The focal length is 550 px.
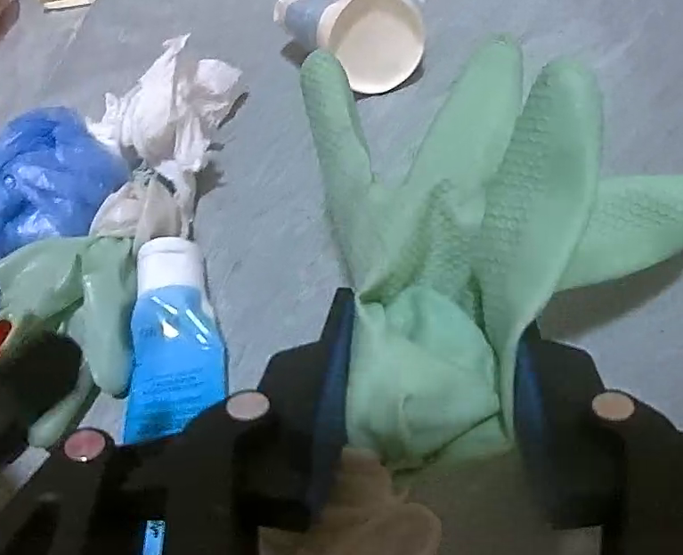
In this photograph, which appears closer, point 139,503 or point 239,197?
point 139,503

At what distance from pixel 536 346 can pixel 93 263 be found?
0.173 m

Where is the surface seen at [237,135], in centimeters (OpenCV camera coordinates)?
(-5.5, -7.1, 27.3)

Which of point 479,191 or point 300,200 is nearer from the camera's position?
point 479,191

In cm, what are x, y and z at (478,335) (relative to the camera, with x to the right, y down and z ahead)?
(2.8, 1.2, 10.9)

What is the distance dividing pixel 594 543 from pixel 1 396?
0.482 feet

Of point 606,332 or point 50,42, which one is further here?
point 50,42

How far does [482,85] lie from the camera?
14.6 cm

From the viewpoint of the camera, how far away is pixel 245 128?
27.5cm

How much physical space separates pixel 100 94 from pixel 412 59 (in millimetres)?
242

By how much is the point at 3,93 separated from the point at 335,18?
0.401 metres

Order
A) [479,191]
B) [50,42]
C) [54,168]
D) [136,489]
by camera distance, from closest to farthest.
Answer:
[136,489]
[479,191]
[54,168]
[50,42]

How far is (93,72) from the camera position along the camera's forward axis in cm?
38.8

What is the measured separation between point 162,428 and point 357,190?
11.0 cm

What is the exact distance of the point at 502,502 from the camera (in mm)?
140

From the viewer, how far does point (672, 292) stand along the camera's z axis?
143mm

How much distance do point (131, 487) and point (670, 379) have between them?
13.4 cm

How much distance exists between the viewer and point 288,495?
0.072 metres

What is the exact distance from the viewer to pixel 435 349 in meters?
0.107

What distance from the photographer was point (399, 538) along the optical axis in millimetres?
110

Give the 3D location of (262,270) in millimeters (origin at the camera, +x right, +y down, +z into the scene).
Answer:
(-31, -2, 216)

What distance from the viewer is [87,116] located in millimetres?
345

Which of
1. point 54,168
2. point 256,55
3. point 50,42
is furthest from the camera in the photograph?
point 50,42
